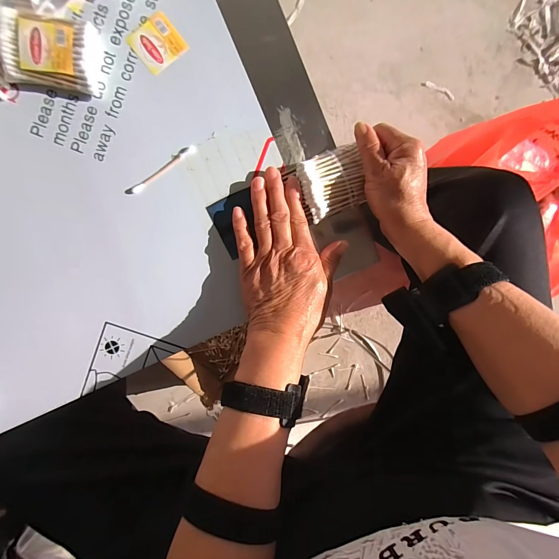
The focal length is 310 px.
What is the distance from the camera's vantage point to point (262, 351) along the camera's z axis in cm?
27.0

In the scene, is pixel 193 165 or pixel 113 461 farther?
pixel 113 461

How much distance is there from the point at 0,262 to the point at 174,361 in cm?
40.8

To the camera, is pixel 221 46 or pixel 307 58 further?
pixel 307 58

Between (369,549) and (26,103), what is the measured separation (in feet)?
1.473

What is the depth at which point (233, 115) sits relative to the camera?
12.14 inches

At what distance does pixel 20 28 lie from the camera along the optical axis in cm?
27.1

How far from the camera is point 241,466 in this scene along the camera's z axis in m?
0.226

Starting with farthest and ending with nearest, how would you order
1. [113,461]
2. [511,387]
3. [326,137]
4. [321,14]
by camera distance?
[321,14], [113,461], [326,137], [511,387]

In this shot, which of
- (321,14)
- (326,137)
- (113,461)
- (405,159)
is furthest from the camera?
(321,14)

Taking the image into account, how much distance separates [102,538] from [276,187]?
0.407m

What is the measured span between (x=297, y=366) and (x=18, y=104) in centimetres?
35.1

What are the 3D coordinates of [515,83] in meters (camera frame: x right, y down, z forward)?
(0.604, -0.500, 0.792)

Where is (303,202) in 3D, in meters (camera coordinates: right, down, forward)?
(0.025, -0.077, 0.311)

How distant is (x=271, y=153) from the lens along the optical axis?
316mm

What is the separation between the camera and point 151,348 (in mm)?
320

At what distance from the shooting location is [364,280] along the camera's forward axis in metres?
0.802

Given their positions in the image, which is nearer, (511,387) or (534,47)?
(511,387)

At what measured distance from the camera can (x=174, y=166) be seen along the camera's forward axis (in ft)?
1.008

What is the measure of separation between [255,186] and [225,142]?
2.09 inches

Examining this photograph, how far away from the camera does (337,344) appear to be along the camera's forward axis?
2.638ft

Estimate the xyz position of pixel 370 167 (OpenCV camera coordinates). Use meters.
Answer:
(0.088, -0.107, 0.298)

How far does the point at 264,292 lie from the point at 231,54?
232 mm
